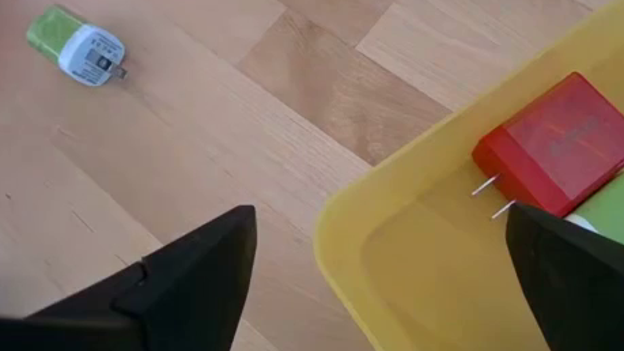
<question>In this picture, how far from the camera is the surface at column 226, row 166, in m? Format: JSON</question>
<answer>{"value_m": 0.230}</answer>
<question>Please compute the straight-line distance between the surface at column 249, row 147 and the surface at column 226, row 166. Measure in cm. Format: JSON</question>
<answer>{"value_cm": 1.5}</answer>
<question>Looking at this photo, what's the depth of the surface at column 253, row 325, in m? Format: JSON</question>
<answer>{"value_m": 0.207}</answer>
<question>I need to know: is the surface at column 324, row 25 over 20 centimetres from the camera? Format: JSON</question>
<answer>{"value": true}</answer>
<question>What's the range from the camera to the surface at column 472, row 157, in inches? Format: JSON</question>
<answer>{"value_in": 8.1}</answer>
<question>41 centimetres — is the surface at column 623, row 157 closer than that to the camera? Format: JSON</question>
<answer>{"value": true}</answer>
